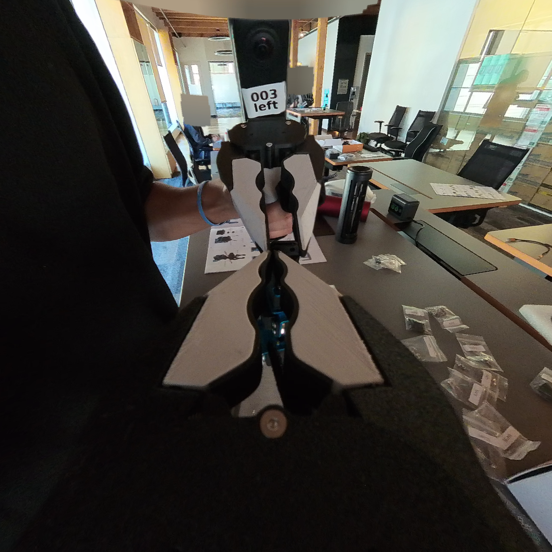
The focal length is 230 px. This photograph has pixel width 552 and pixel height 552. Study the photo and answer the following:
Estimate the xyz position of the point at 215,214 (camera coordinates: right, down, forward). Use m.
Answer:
(-0.088, -0.089, 0.336)

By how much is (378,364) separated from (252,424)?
0.132 feet

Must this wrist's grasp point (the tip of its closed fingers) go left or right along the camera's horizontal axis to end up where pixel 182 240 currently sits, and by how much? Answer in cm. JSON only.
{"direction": "left", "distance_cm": 111.0}

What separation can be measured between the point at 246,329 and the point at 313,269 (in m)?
0.460

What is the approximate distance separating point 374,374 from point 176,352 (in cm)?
6.0

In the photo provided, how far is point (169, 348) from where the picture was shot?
0.073 meters

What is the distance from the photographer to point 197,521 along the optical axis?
39 mm

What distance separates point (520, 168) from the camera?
3.333 metres

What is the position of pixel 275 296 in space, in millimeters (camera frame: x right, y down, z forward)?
(0, 14, 152)

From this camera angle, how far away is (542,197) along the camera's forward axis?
3145mm

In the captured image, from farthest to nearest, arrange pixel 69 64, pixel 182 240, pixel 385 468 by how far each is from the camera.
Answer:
1. pixel 182 240
2. pixel 69 64
3. pixel 385 468

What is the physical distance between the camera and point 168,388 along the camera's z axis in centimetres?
6.3

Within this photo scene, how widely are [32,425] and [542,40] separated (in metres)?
5.509

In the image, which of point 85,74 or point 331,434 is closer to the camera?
point 331,434

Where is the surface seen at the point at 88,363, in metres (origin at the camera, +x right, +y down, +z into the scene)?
(-0.170, 0.079, 0.210)

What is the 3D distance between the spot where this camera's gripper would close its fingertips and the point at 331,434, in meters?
0.114

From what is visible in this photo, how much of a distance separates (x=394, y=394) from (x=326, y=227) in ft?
2.143

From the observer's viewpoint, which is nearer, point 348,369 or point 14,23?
point 348,369

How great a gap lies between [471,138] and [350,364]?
559.4 centimetres

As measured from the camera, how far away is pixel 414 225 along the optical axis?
0.688m

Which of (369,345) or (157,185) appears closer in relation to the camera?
(369,345)

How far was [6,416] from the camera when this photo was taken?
0.510ft

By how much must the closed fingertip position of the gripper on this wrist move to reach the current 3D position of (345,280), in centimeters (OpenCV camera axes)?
(15.0, 2.5, 34.5)

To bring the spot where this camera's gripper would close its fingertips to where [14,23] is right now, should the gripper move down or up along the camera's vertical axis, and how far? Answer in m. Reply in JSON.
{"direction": "up", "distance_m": 0.150}

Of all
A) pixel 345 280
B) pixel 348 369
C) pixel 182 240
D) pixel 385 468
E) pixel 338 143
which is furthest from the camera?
pixel 338 143

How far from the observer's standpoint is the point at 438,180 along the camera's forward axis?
1.962m

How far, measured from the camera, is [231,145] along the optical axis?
0.214 m
